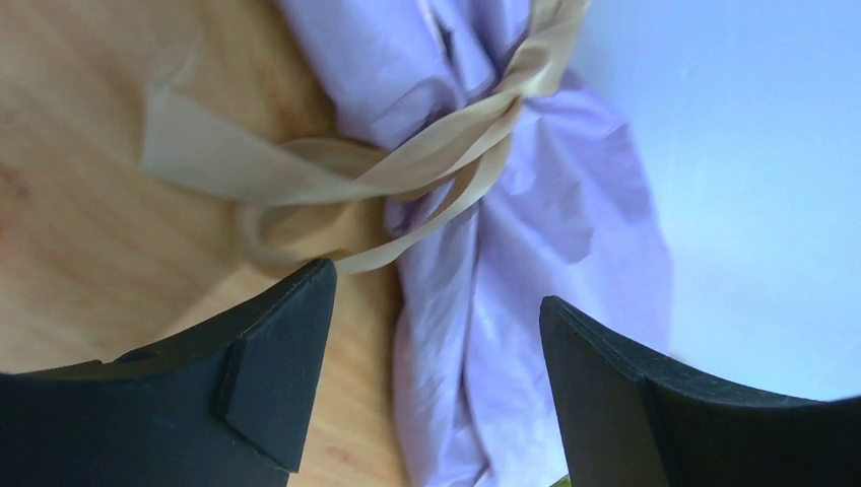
If an object at the centre and the tan ribbon near column 204, row 154 were listed from right to left, would the tan ribbon near column 204, row 154 be listed after or before the centre object?
after
If the tan ribbon near column 204, row 154 were shoved to the right across the picture, would it head toward the edge or the middle?
the middle
